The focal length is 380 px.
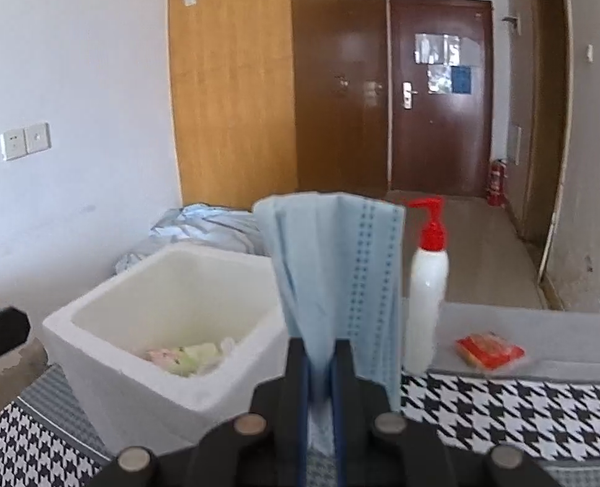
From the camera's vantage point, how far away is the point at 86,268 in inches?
48.22

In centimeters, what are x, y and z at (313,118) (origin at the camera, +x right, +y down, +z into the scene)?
(5.3, -54.0, 157.8)

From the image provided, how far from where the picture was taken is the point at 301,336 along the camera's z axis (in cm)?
11.3

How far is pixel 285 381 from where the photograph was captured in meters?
0.095

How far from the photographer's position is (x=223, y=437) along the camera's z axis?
74 millimetres

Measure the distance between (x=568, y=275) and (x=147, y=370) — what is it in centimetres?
191.5

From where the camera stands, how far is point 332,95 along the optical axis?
180.5 cm

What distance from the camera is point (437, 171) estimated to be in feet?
11.956

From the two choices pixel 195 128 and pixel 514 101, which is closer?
pixel 195 128

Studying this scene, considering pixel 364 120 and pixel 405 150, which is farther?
pixel 405 150

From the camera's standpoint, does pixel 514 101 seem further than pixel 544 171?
Yes

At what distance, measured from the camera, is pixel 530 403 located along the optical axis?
1.087ft

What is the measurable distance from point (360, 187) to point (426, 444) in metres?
2.602

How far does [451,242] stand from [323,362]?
2702mm

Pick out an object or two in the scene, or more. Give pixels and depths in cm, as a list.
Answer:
- light blue face mask (341,278): 11.4 cm
- table (563,333): 43.0 cm
- red packet (490,352): 39.0 cm

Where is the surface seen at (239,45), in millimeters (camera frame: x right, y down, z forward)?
(-247, -786, 1349)

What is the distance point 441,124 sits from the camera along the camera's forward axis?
3.455m

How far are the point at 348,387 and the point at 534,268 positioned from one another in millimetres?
2534
